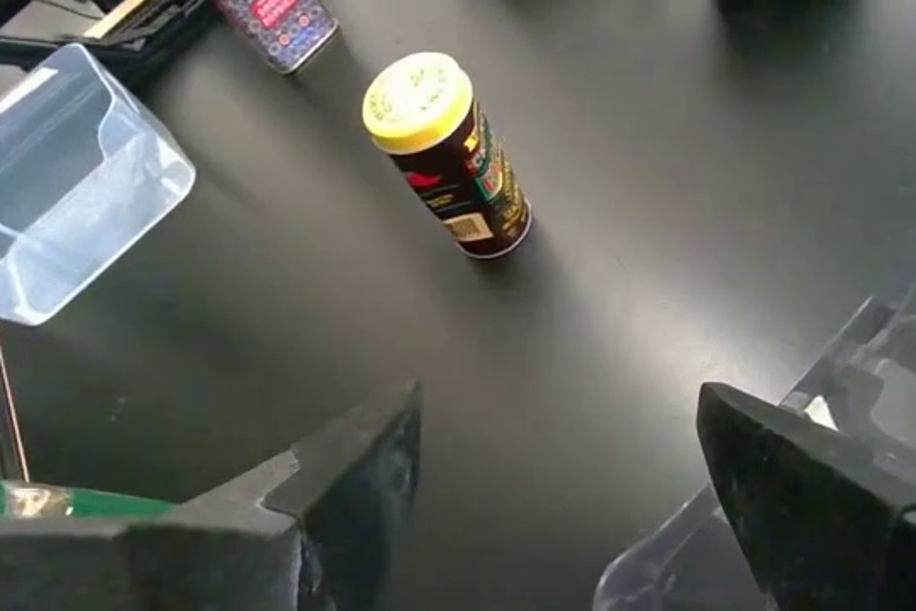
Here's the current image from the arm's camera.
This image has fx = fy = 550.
<question>Up or down, and how much, to bring the fingers in line with the yellow-lidded jar at [424, 119] in the wrist camera picture (inches)?</question>
<answer>Up by 1.9 inches</answer>
<question>tcp to the yellow-lidded jar at [424, 119] along the approach axis, how far
Answer in inches.</question>
<answer>6.0 inches</answer>
<question>State whether the yellow-lidded jar at [424, 119] appears left or right of the gripper.</question>
<answer>Left</answer>
